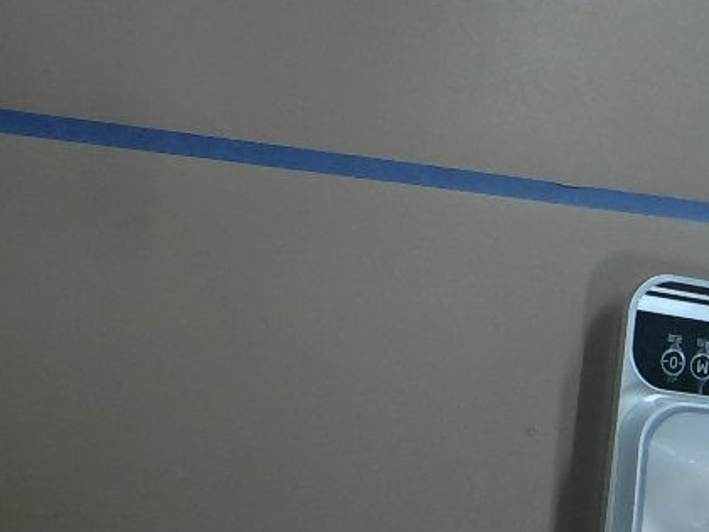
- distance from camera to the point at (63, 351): 31.8 centimetres
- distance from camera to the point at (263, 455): 33.3 centimetres
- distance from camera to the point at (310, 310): 34.0 centimetres
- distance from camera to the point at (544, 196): 36.4 centimetres
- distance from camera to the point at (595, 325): 36.7 centimetres
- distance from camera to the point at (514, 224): 36.1 centimetres
